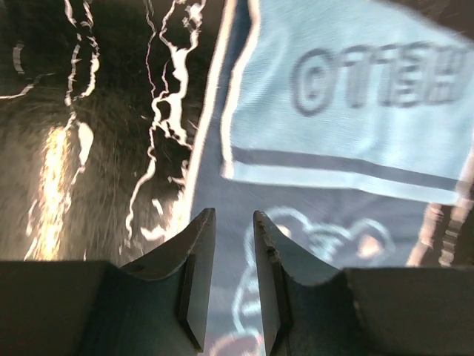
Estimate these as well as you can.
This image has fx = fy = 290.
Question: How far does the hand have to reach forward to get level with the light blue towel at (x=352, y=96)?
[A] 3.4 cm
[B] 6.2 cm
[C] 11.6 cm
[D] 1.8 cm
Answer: [C] 11.6 cm

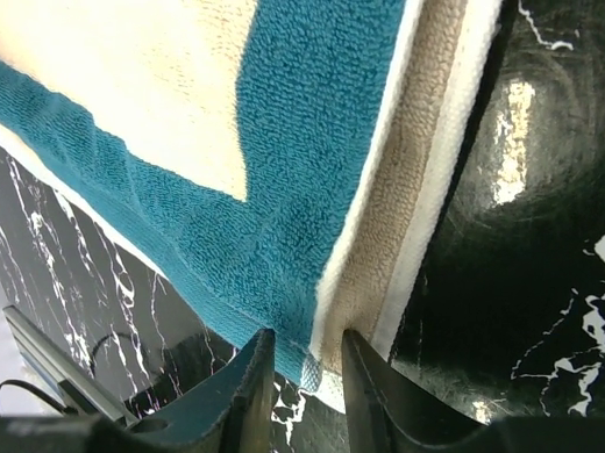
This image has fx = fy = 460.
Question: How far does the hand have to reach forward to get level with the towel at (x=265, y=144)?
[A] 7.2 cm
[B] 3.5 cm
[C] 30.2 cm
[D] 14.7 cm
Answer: [B] 3.5 cm

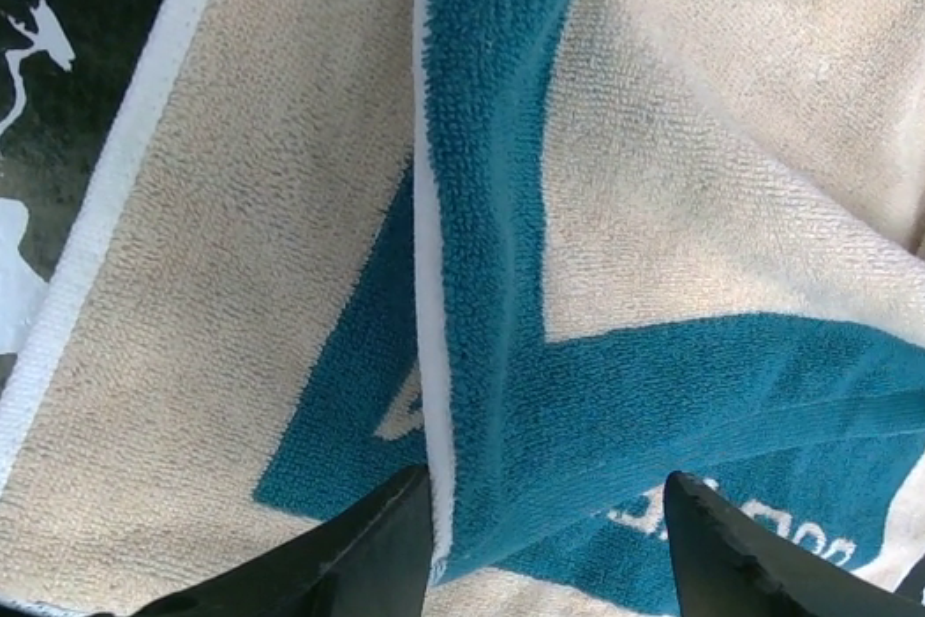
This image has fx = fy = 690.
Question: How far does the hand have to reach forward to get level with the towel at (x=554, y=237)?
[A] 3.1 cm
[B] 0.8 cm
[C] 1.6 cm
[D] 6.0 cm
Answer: [D] 6.0 cm

